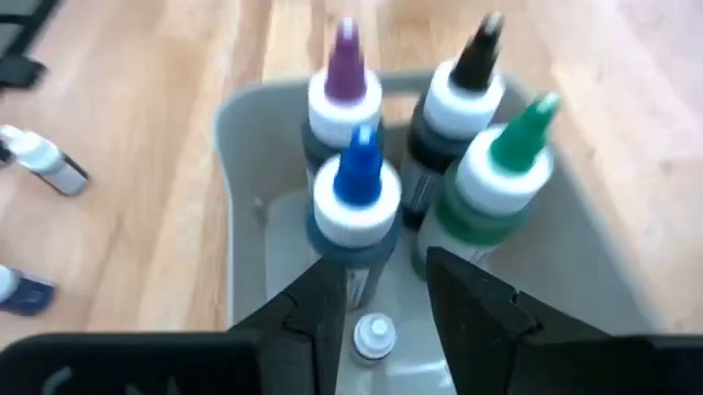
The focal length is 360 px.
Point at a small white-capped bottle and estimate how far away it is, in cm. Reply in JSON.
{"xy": [375, 336], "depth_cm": 15.2}
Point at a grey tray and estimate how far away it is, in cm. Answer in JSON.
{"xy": [237, 252], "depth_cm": 15.0}
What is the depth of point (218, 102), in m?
0.258
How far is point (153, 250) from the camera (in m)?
0.200
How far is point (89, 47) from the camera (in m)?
0.282
